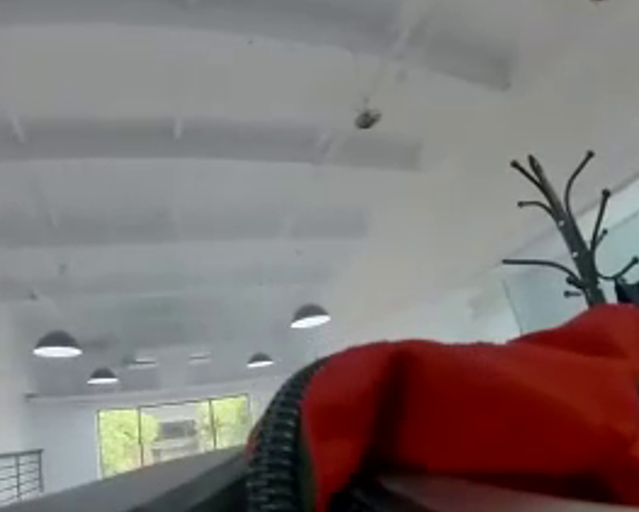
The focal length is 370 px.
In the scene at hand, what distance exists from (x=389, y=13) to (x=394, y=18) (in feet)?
0.294

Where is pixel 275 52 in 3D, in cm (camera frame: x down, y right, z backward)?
(-219.3, -43.2, -360.5)

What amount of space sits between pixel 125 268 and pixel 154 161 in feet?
9.783

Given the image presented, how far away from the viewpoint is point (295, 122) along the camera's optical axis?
15.413ft

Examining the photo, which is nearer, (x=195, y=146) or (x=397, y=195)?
(x=195, y=146)

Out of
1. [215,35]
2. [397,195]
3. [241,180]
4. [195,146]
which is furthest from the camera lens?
[397,195]

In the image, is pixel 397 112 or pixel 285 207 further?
pixel 285 207

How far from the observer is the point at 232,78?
149.81 inches

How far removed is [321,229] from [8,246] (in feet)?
18.834

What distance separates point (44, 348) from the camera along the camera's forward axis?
14.076 feet

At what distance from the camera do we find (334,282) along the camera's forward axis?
938.8 centimetres

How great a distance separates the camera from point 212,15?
9.561 ft

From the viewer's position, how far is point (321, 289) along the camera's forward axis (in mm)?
9568

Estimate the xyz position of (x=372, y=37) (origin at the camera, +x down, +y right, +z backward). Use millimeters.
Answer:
(-2366, 619, -3645)

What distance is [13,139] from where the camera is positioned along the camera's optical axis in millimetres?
3552

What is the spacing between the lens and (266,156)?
4.931 m

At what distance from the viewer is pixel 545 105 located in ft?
13.201

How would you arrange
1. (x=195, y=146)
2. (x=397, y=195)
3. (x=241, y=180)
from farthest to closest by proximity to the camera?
(x=397, y=195), (x=241, y=180), (x=195, y=146)

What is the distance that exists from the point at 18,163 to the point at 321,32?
417.7cm

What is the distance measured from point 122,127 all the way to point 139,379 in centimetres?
806.0

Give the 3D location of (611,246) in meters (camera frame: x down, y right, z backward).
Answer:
(-0.160, 4.915, -5.417)

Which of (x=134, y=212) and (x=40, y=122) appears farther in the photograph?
(x=134, y=212)

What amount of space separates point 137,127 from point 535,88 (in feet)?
16.420
